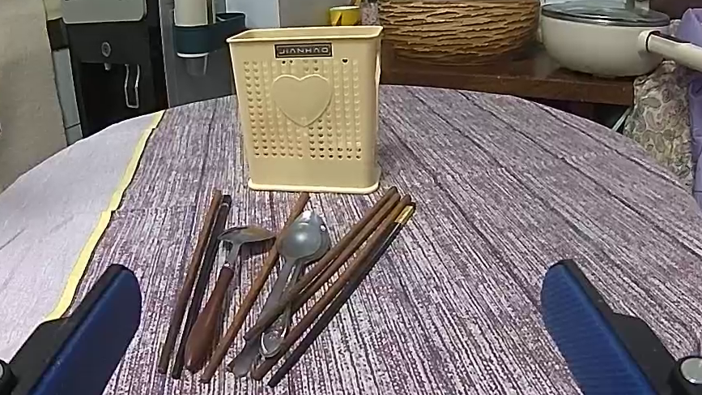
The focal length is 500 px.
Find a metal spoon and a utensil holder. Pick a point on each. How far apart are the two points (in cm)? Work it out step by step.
Metal spoon: pixel (305, 237), depth ~ 38.9 cm
Utensil holder: pixel (305, 83), depth ~ 46.0 cm
Gap across the image ~ 12.7 cm
Depth gap = 46.0 - 38.9 = 7.1 cm
Straight-line distance = sqrt(gap across the image**2 + depth gap**2) = sqrt(12.7**2 + 7.1**2) = 14.5 cm
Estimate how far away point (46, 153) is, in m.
1.12
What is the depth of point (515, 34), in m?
1.01
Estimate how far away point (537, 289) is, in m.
0.32
